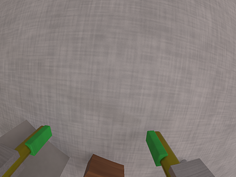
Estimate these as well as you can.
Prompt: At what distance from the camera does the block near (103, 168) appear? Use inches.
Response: 4.3 in.

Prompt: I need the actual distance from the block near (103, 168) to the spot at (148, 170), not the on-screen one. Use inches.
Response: 2.6 in.

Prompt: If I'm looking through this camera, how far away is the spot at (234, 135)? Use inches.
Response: 4.8 in.

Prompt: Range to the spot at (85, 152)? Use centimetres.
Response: 12.4 cm.

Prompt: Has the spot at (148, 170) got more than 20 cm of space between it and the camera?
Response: No.

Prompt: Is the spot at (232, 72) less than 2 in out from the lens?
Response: No.

